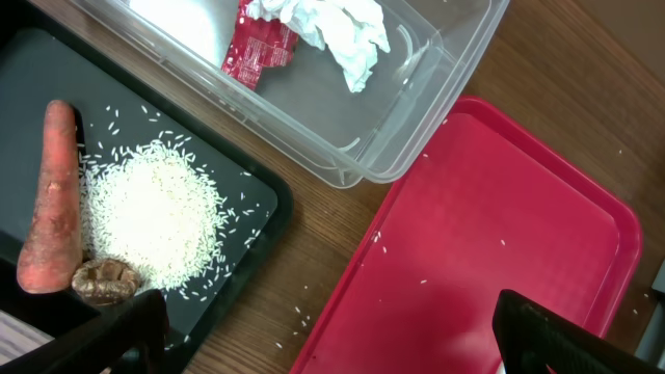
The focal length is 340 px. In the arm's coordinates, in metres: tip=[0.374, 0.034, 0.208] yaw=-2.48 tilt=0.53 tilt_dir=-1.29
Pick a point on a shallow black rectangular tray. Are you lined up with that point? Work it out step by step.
Shallow black rectangular tray: pixel (54, 68)
Going straight down, the gripper lands at: (281, 231)
Error right in the image ≈ -0.184 m
Error up in the image ≈ 0.135 m
Image right, in the arm's axes = (cos(yaw), sin(yaw)) = (cos(-2.48), sin(-2.48)) = (-0.789, -0.614)
Image up, in the arm's axes = (-sin(yaw), cos(yaw)) = (0.614, -0.789)
Move = error right * image right + error up * image up = -0.184 * (-0.789, -0.614) + 0.135 * (0.614, -0.789) = (0.228, 0.006) m
New position = tip + move = (0.374, 0.034) + (0.228, 0.006) = (0.602, 0.040) m
Distance to move = sqrt(0.228^2 + 0.006^2) = 0.228 m
Lined up (within 0.02 m)? 0.228 >= 0.02, so no
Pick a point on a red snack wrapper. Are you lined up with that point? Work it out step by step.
Red snack wrapper: pixel (264, 41)
Going straight down, the gripper lands at: (281, 231)
Error right in the image ≈ -0.019 m
Error up in the image ≈ 0.163 m
Image right, in the arm's axes = (cos(yaw), sin(yaw)) = (cos(-2.48), sin(-2.48)) = (-0.789, -0.614)
Image up, in the arm's axes = (-sin(yaw), cos(yaw)) = (0.614, -0.789)
Move = error right * image right + error up * image up = -0.019 * (-0.789, -0.614) + 0.163 * (0.614, -0.789) = (0.115, -0.117) m
New position = tip + move = (0.374, 0.034) + (0.115, -0.117) = (0.489, -0.083) m
Distance to move = sqrt(0.115^2 + (-0.117)^2) = 0.164 m
Lined up (within 0.02 m)? 0.164 >= 0.02, so no
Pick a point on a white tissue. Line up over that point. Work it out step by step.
White tissue: pixel (340, 24)
Going straight down, the gripper lands at: (281, 231)
Error right in the image ≈ 0.045 m
Error up in the image ≈ 0.182 m
Image right, in the arm's axes = (cos(yaw), sin(yaw)) = (cos(-2.48), sin(-2.48)) = (-0.789, -0.614)
Image up, in the arm's axes = (-sin(yaw), cos(yaw)) = (0.614, -0.789)
Move = error right * image right + error up * image up = 0.045 * (-0.789, -0.614) + 0.182 * (0.614, -0.789) = (0.076, -0.171) m
New position = tip + move = (0.374, 0.034) + (0.076, -0.171) = (0.450, -0.137) m
Distance to move = sqrt(0.076^2 + (-0.171)^2) = 0.187 m
Lined up before moving (within 0.02 m)? 0.187 >= 0.02, so no
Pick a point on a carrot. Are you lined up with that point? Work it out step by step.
Carrot: pixel (52, 254)
Going straight down, the gripper lands at: (281, 231)
Error right in the image ≈ -0.165 m
Error up in the image ≈ -0.011 m
Image right, in the arm's axes = (cos(yaw), sin(yaw)) = (cos(-2.48), sin(-2.48)) = (-0.789, -0.614)
Image up, in the arm's axes = (-sin(yaw), cos(yaw)) = (0.614, -0.789)
Move = error right * image right + error up * image up = -0.165 * (-0.789, -0.614) + (-0.011) * (0.614, -0.789) = (0.123, 0.110) m
New position = tip + move = (0.374, 0.034) + (0.123, 0.110) = (0.497, 0.144) m
Distance to move = sqrt(0.123^2 + 0.110^2) = 0.165 m
Lined up (within 0.02 m)? 0.165 >= 0.02, so no
